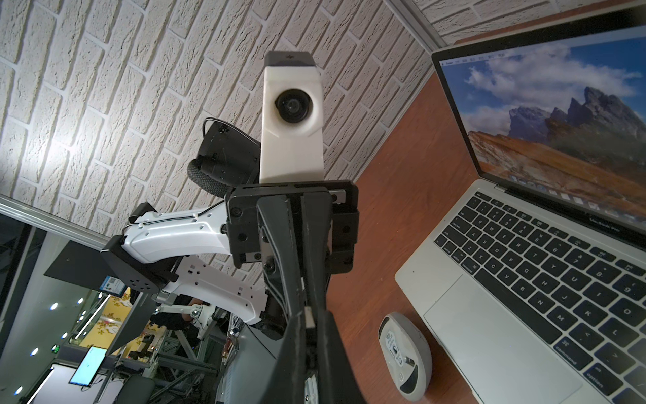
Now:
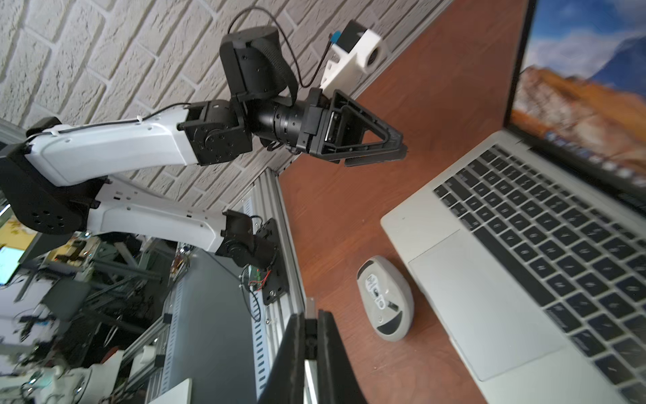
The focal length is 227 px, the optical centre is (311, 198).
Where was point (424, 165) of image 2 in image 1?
[423, 218]
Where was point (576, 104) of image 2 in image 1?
[513, 153]
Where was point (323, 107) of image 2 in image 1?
moved
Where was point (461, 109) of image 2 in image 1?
[446, 165]
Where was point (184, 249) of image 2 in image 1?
[233, 331]
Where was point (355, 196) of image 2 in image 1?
[371, 256]
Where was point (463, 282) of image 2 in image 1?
[475, 328]
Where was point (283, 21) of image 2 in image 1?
hidden
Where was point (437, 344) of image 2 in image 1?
[464, 402]
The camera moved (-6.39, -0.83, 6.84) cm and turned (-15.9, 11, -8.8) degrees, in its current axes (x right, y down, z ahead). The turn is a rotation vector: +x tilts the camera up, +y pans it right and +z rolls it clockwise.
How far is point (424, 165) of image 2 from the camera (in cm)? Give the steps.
In image 1: (423, 218)
Lens distortion: small
With the camera's turn undone = (423, 218) rotated by (15.9, -11, 8.8) degrees = (374, 168)
Disparity in x = 374 - 424 = -50 px
Pixels from centre = 374 - 311 = 63 px
Depth = (focal length · move right - pixels from centre · move ahead) / disparity = (227 · (-6.39) - 63 · 6.84) / (-50) = (-1450.53 - 430.92) / (-50) = -1881.45 / (-50) = 37.6 cm
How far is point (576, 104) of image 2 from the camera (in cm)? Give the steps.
In image 1: (513, 153)
Lens distortion: small, but non-square pixels can throw off triangulation
Estimated depth ≈ 21.5 cm
